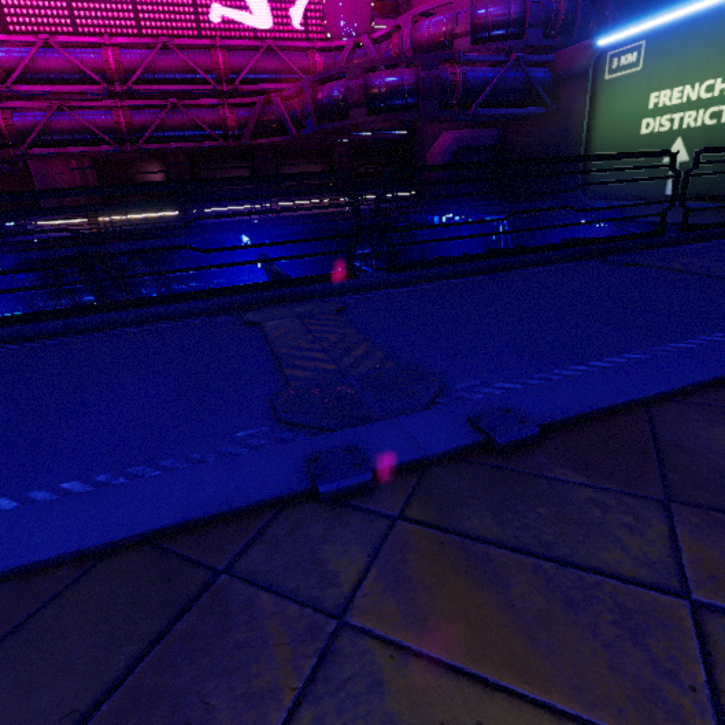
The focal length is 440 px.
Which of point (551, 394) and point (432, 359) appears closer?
point (551, 394)

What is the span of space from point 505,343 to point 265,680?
2914 mm

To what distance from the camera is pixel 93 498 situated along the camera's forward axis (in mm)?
1785

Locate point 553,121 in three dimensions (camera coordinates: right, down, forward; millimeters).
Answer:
(8623, -10925, 19719)

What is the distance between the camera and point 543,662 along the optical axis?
1.12m

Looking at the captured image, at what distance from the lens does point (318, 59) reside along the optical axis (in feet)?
76.4

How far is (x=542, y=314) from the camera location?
4135 millimetres

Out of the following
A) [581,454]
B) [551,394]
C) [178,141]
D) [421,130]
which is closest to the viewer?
[581,454]

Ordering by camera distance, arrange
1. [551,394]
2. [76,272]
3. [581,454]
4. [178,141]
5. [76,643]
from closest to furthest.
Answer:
[76,643] → [581,454] → [551,394] → [76,272] → [178,141]

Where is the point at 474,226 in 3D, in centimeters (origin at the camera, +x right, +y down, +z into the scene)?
(505, -611, 1964)

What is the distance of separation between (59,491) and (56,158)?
1139 inches

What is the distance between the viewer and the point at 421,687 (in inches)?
42.8

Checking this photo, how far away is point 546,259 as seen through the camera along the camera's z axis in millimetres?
6300

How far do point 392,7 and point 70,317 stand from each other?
102ft

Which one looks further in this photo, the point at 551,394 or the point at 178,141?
the point at 178,141

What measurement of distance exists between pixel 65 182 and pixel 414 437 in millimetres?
29611

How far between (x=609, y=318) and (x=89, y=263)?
1359 cm

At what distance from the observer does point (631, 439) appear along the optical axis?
6.54 feet

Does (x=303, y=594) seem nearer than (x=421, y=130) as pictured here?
Yes

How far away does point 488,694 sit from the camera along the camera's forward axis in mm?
1063

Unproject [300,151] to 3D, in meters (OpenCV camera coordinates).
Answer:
(-3.91, -13.40, 27.55)

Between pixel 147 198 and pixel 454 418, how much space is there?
2842 cm

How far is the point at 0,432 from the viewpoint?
267 cm
